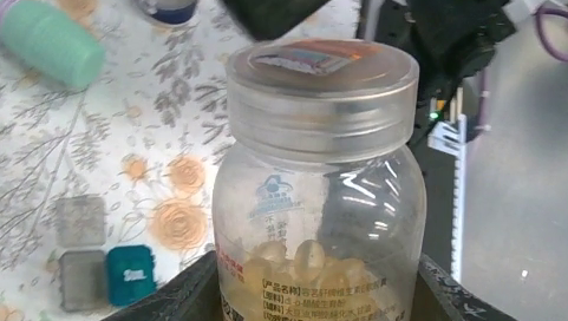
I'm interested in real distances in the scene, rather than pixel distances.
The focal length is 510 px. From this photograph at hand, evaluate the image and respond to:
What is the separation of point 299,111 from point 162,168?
12.79 inches

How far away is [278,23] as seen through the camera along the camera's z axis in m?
0.071

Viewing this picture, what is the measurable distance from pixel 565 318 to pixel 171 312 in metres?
0.495

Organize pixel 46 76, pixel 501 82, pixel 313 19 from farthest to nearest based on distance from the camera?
pixel 501 82
pixel 313 19
pixel 46 76

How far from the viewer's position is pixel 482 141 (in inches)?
20.94

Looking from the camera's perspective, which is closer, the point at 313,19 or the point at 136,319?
the point at 136,319

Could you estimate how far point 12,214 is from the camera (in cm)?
35.1

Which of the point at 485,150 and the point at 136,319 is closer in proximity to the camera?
the point at 136,319

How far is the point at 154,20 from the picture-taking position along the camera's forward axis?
45.7 cm

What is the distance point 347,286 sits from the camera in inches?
3.97

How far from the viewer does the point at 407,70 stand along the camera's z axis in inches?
3.98

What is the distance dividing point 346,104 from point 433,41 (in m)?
0.353

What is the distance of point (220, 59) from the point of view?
1.518ft

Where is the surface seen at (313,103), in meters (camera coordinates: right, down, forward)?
(0.005, -0.010, 0.090)

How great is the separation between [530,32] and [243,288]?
25.95 inches

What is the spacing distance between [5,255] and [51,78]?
0.139m

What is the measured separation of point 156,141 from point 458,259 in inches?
11.27

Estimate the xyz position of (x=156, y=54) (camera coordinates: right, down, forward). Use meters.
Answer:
(-0.106, -0.088, 0.443)

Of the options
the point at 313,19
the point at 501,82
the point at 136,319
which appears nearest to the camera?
the point at 136,319

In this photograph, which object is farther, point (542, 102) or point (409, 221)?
point (542, 102)

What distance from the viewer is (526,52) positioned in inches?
24.59

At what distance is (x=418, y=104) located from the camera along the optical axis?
1.630 feet

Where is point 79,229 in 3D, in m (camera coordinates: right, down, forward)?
(-0.133, 0.046, 0.339)
